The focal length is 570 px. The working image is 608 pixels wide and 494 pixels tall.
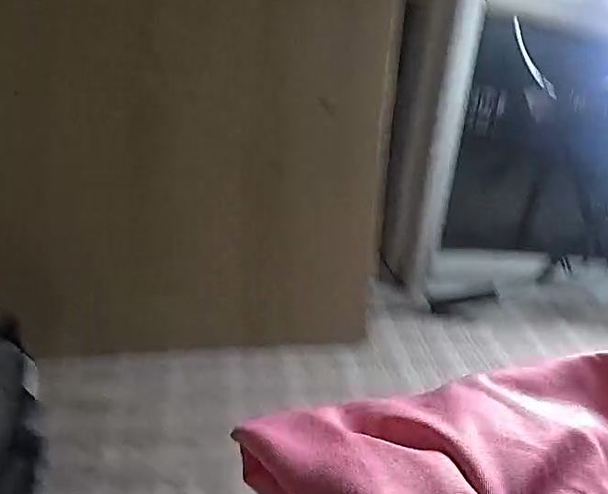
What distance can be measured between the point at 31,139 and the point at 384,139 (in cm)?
32.5

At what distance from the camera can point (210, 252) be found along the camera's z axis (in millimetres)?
518

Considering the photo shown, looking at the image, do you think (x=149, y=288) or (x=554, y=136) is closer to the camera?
(x=149, y=288)

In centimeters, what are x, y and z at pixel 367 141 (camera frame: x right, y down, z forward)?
(5.3, -9.6, 51.0)

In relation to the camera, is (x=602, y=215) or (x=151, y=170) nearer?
(x=151, y=170)

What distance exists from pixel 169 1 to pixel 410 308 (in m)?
0.41

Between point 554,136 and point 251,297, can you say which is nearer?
point 251,297

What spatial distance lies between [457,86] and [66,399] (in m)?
0.47

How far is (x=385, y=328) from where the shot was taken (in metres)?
0.58

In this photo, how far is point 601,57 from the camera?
0.60m

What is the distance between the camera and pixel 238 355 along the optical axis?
1.703ft

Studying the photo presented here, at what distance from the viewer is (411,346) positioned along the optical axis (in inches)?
21.75

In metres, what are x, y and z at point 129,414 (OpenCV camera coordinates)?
(-0.141, 0.120, 0.419)

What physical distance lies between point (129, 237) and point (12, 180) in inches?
5.28

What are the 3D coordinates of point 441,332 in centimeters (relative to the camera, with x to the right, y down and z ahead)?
(14.3, 8.9, 57.7)

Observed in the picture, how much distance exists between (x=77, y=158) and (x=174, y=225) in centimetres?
11.4

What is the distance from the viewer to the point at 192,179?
0.50 meters

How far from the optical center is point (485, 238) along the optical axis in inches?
27.80

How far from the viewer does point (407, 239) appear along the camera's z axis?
652 mm

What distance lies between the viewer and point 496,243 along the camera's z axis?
708 mm

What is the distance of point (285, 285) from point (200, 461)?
0.20 meters
